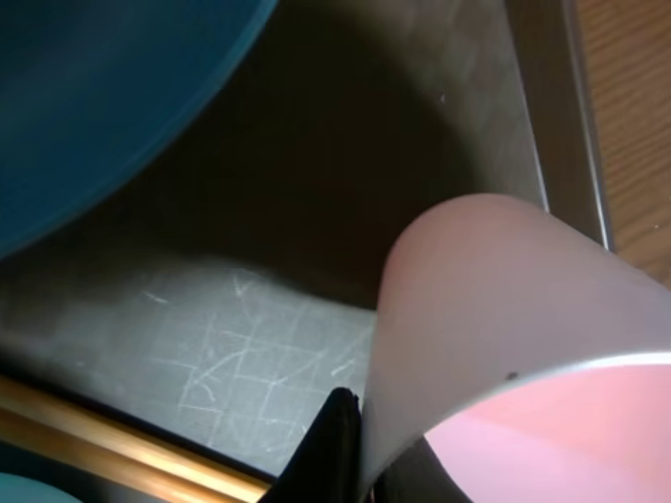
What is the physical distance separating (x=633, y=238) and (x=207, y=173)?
0.179 metres

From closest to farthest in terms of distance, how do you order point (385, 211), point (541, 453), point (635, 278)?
point (635, 278) → point (541, 453) → point (385, 211)

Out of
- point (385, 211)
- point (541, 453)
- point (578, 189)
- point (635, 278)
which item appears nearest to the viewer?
point (635, 278)

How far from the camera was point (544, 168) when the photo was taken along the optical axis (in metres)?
0.163

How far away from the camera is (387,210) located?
147 millimetres

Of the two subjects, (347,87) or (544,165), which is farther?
(544,165)

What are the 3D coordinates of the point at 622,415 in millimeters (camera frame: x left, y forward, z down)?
(-71, 108, 41)

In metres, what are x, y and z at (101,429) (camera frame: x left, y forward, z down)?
(0.065, 0.128, 0.049)

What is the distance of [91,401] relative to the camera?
12.9cm

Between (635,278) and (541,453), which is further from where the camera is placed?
(541,453)

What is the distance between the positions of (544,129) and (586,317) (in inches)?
4.56

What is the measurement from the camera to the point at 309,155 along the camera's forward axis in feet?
0.442

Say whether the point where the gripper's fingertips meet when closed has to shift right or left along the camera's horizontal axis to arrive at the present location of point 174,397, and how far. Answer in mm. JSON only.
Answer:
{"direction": "left", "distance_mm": 52}

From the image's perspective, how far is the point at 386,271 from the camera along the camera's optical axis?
13.7 cm

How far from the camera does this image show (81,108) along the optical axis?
95 mm

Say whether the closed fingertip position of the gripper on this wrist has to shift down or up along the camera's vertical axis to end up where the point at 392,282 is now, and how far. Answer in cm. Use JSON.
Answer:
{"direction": "up", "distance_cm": 2.6}

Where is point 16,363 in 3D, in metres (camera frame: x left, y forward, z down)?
(0.083, 0.121, 0.029)

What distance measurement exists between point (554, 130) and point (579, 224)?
1.57 inches

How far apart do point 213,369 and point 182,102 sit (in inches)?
3.36

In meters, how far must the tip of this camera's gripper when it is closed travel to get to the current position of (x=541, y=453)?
0.057

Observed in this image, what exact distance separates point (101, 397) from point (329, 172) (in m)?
0.091

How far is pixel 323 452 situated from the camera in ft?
0.225

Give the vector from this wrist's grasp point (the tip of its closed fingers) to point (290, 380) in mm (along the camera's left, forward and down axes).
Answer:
(18, 53, 8)

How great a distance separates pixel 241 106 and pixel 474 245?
0.239ft

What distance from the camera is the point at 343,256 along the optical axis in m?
0.145

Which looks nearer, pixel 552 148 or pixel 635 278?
pixel 635 278

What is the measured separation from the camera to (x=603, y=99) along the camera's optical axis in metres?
0.170
